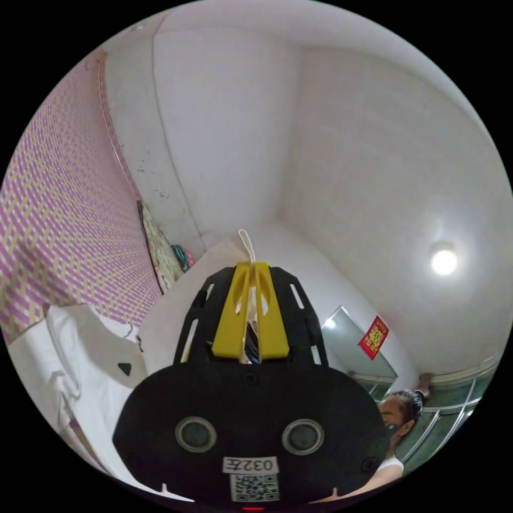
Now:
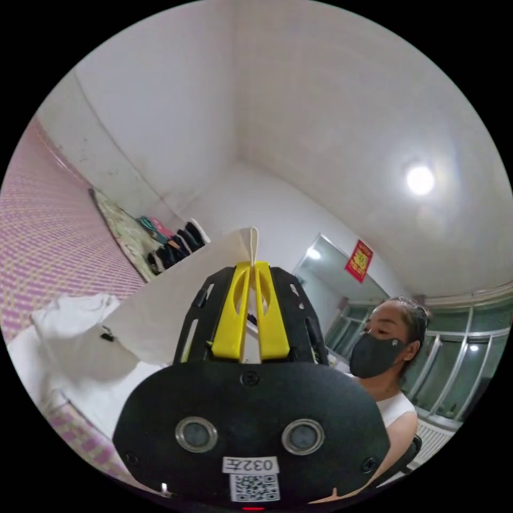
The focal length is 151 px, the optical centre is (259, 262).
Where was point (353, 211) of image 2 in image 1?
[377, 287]
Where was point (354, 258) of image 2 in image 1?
[369, 335]
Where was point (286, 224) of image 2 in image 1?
[310, 291]
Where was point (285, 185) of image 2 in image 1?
[316, 251]
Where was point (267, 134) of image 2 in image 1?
[310, 201]
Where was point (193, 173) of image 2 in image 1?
[235, 221]
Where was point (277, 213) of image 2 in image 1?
[303, 278]
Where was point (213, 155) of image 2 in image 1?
[257, 208]
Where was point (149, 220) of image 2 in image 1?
[183, 251]
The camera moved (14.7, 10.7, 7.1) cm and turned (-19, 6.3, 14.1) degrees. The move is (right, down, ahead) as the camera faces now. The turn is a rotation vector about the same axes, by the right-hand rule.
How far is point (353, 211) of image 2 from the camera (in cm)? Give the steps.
In image 1: (377, 287)
Lens distortion: too large to triangulate
Depth ≈ 235.9 cm
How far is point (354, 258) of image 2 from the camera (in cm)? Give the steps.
In image 1: (369, 335)
Lens distortion: too large to triangulate
Depth ≈ 237.9 cm
